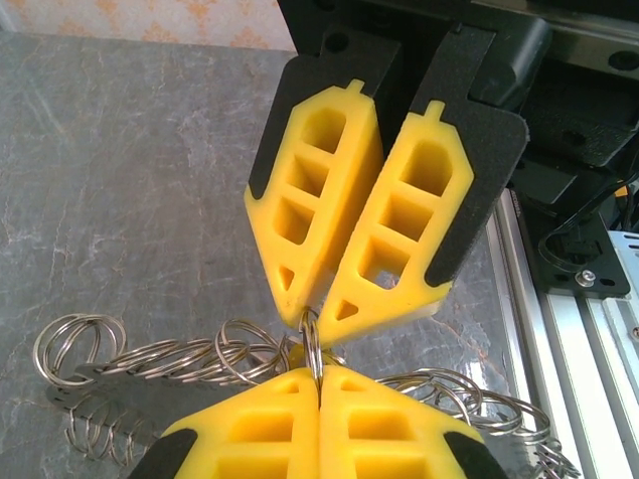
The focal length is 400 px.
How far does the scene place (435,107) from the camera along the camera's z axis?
88mm

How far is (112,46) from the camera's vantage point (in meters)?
0.543

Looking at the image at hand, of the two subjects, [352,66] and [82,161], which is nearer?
[352,66]

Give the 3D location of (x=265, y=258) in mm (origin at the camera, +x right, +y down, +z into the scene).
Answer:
(-15, 5, 106)

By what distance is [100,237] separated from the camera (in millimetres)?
339

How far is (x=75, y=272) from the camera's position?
31.6 cm

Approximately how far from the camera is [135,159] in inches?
15.81

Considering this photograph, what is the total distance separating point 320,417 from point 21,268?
349 millimetres

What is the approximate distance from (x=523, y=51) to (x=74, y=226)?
37.0cm

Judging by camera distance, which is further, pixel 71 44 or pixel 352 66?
pixel 71 44

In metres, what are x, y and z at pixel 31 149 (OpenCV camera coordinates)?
(-0.303, -0.095, 0.408)

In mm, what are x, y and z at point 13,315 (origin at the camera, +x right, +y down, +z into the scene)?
(-230, 57, 292)

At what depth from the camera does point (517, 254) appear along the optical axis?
335 mm

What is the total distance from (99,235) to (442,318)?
294 mm

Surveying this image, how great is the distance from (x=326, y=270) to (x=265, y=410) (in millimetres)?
45

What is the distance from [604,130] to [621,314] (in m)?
0.269

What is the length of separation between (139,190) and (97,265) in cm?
8.7

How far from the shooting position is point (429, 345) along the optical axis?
28.5 cm

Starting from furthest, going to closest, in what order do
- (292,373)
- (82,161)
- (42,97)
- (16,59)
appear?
(16,59)
(42,97)
(82,161)
(292,373)

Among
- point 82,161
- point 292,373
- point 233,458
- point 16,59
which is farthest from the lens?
point 16,59

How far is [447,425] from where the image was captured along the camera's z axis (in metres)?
0.066

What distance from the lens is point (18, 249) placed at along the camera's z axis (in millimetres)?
329

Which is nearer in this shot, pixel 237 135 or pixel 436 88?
pixel 436 88
